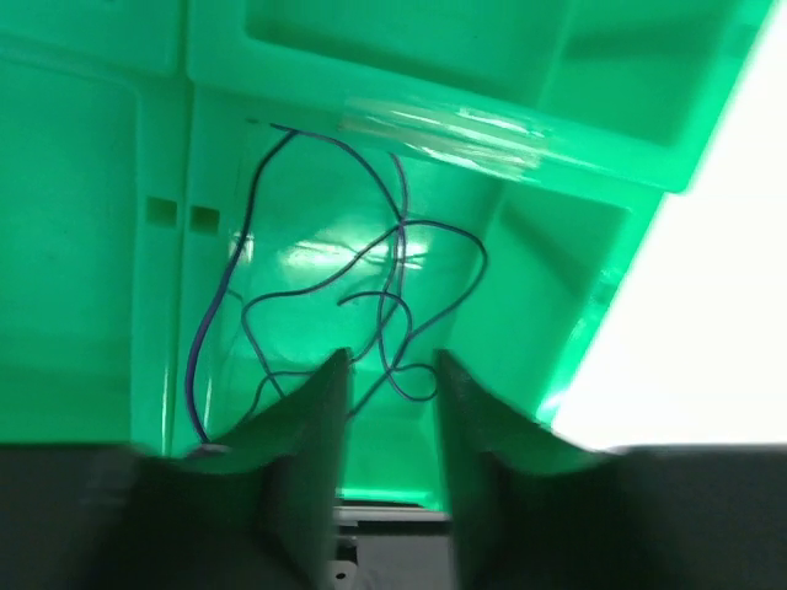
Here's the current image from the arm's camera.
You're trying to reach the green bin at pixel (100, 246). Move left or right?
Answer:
To grasp the green bin at pixel (100, 246), the jaws have to slide left.
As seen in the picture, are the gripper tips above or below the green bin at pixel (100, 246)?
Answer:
The gripper tips appear below the green bin at pixel (100, 246) in the picture.
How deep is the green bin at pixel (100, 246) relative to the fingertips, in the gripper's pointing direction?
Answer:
Ignoring sideways offset, the green bin at pixel (100, 246) is ahead of the fingertips along the tool axis by 5.3cm.
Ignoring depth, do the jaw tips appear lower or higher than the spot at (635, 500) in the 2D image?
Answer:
In the 2D image, the jaw tips appear higher than the spot at (635, 500).
